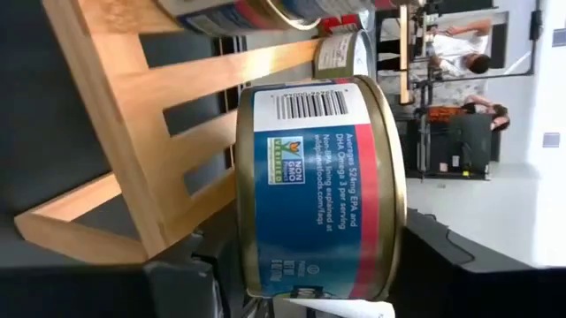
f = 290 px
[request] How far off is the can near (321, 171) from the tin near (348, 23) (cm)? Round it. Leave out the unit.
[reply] 20
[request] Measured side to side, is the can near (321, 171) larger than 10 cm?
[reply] No.
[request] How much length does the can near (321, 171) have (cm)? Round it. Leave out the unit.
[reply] 7
